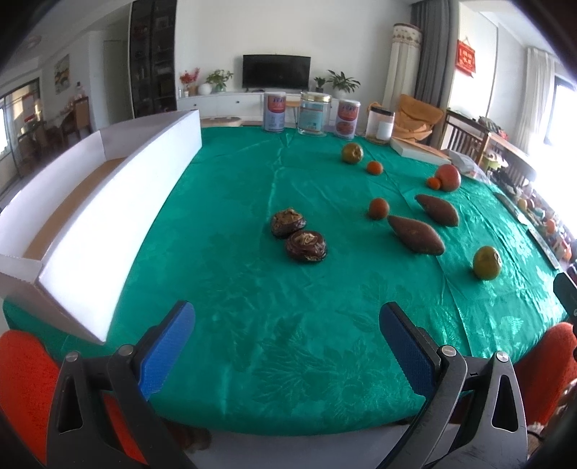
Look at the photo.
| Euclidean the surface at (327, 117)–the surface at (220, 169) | 37.9 centimetres |
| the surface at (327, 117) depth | 57.4 centimetres |
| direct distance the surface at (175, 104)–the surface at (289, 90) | 159.8 centimetres |
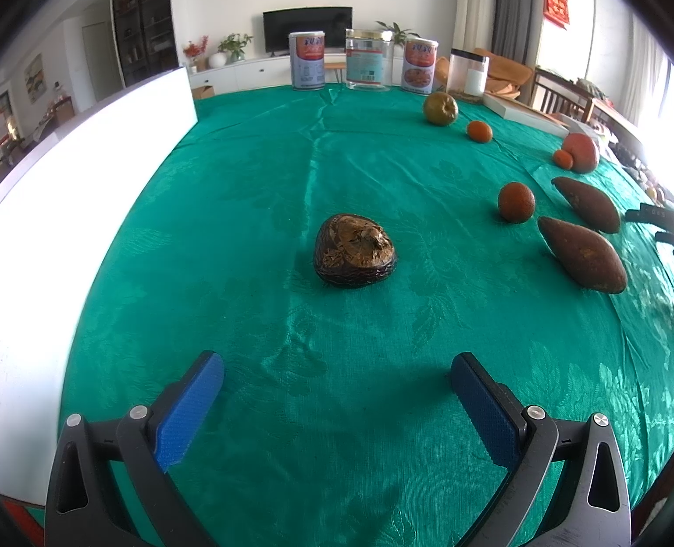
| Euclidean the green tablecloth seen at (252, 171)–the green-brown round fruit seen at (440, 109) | 24.5 centimetres |
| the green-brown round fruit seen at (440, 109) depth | 28.0 centimetres |
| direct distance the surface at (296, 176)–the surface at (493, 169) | 19.7 centimetres |
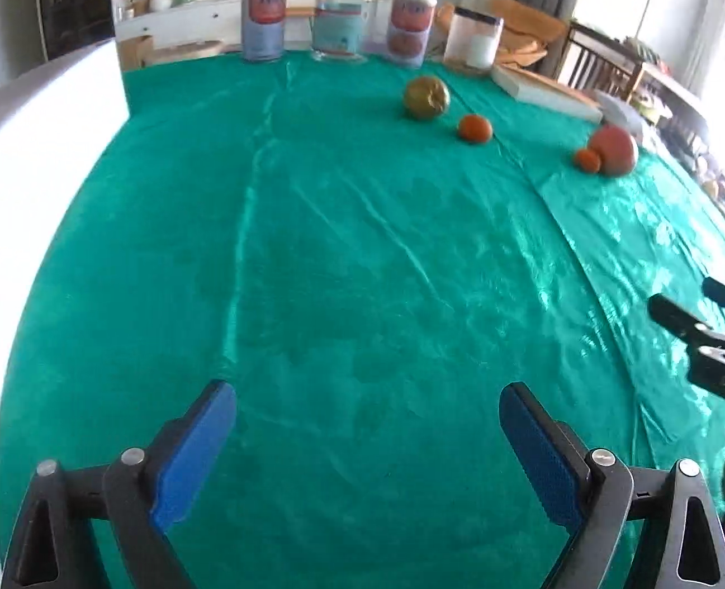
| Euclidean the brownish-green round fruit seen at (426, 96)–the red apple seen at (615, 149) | 22.9 centimetres |
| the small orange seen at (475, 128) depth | 29.3 centimetres |
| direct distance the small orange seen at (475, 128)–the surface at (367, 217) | 16.9 centimetres |
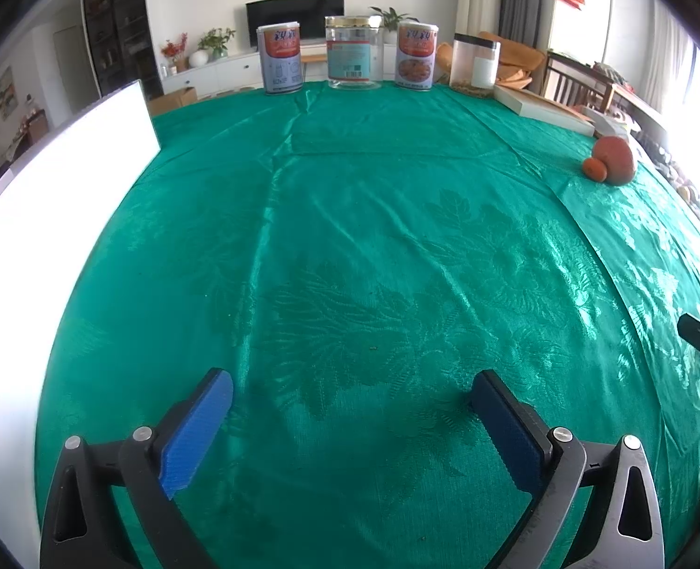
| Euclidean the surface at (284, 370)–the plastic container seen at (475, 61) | 53.1 centimetres |
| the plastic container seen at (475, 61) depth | 34.5 centimetres |
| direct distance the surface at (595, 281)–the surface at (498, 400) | 13.7 centimetres |
